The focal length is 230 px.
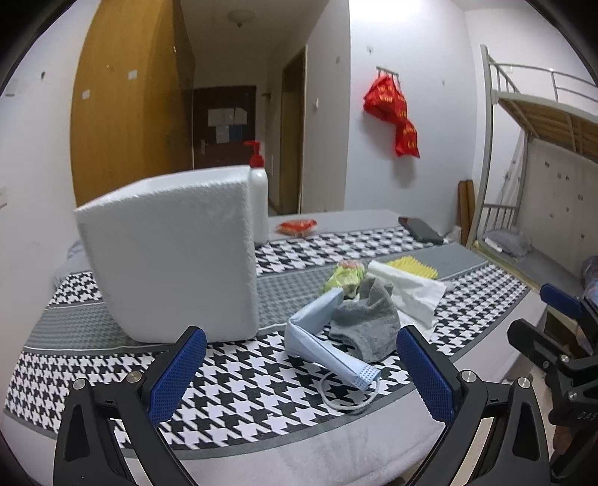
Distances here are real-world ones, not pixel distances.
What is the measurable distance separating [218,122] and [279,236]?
3.61 m

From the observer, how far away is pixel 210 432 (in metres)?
0.13

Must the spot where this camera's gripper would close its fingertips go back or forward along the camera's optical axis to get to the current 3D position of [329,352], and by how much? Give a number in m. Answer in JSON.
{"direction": "forward", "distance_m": 0.037}

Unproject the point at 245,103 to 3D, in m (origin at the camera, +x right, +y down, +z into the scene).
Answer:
(-0.897, -2.560, 3.047)

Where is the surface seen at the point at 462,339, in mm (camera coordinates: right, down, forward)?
(199, 98, 219)

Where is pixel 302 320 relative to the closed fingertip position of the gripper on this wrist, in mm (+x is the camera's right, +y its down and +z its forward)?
(2, 20, 71)

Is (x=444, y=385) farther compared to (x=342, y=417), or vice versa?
(x=342, y=417)

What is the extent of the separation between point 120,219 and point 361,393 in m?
0.25

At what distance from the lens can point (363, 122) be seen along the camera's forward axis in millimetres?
1267

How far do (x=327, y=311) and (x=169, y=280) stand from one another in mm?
158

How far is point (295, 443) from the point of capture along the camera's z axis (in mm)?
134

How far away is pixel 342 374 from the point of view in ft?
0.52

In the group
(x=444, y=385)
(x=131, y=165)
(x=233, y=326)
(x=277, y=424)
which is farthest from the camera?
(x=131, y=165)

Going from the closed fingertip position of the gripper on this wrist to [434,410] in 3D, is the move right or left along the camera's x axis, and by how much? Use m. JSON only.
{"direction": "right", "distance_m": 0.052}

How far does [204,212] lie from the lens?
15.9cm

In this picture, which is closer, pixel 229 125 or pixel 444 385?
pixel 444 385

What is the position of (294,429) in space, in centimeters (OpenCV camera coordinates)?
(-0.5, 13.3, 14.5)

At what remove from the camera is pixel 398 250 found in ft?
1.45

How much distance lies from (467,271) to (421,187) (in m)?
1.58

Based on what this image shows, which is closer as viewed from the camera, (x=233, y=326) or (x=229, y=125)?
(x=233, y=326)

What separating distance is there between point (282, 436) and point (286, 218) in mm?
516

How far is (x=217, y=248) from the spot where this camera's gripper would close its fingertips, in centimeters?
9.1

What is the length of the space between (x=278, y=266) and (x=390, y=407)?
270 mm

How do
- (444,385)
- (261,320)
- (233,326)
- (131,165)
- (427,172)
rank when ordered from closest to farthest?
1. (444,385)
2. (233,326)
3. (261,320)
4. (131,165)
5. (427,172)

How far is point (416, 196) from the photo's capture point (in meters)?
1.68

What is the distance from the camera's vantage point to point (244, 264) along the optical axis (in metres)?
0.19

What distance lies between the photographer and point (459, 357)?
0.646ft
